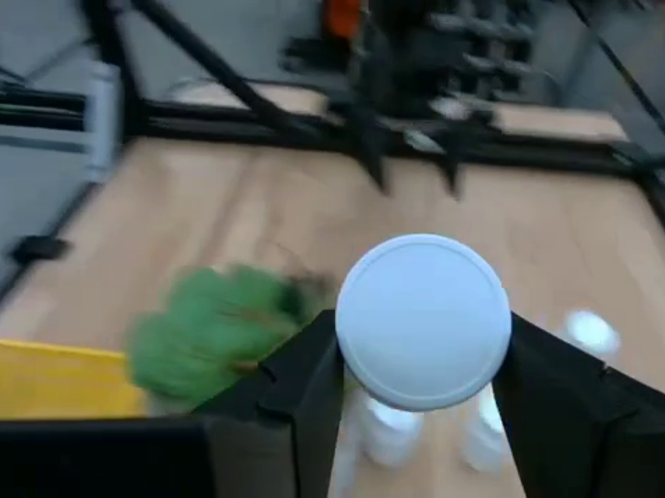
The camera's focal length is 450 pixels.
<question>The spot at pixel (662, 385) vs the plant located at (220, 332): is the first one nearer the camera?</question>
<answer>nope</answer>
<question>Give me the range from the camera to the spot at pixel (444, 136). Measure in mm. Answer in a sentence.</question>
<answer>It's about 445 mm away.</answer>
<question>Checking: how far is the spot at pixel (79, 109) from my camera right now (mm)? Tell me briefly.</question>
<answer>Estimated at 735 mm.</answer>
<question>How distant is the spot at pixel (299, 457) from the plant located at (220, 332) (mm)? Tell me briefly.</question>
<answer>Close to 215 mm.</answer>
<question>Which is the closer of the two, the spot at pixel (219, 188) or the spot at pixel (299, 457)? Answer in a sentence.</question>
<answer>The spot at pixel (299, 457) is nearer the lens.</answer>
